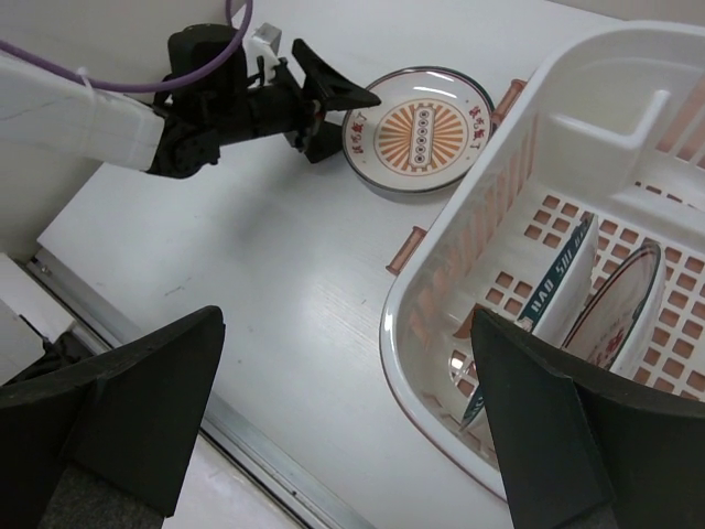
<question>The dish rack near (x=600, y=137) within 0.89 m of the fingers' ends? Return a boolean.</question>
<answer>true</answer>
